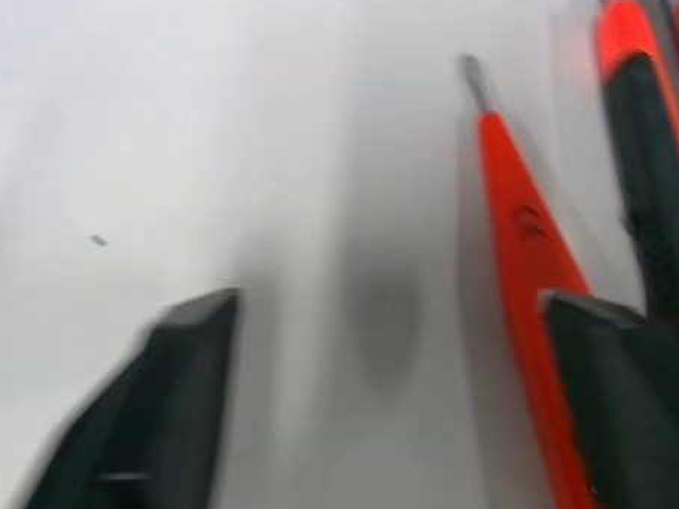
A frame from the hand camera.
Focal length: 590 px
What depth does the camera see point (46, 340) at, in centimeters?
11.1 centimeters, roughly.

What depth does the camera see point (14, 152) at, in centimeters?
12.7 centimeters, roughly.

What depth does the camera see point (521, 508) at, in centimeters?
10.1 centimeters, roughly.

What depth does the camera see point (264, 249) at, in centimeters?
12.0 centimeters, roughly.

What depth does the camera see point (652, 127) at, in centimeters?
12.1 centimeters, roughly.

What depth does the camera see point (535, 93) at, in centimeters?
13.4 centimeters, roughly.

